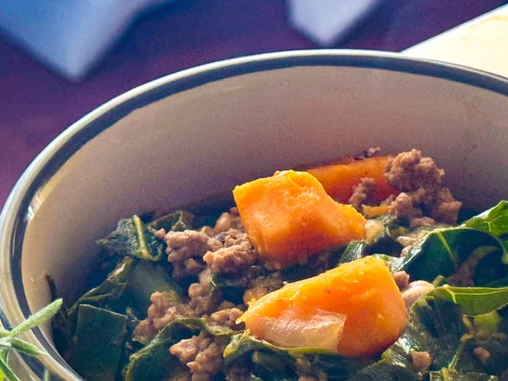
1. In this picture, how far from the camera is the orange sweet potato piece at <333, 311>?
About 20.7 cm from the camera.
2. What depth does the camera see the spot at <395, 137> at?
27.3 cm from the camera.
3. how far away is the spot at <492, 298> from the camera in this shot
Around 21.4 cm.
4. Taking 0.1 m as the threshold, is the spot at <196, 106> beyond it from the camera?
yes
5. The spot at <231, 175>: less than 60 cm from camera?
yes
